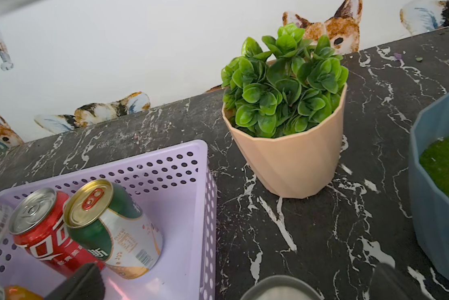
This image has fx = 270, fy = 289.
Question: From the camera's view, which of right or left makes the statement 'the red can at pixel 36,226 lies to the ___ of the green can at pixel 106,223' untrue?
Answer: Right.

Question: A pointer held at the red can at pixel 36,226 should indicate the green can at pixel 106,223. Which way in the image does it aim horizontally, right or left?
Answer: Right.

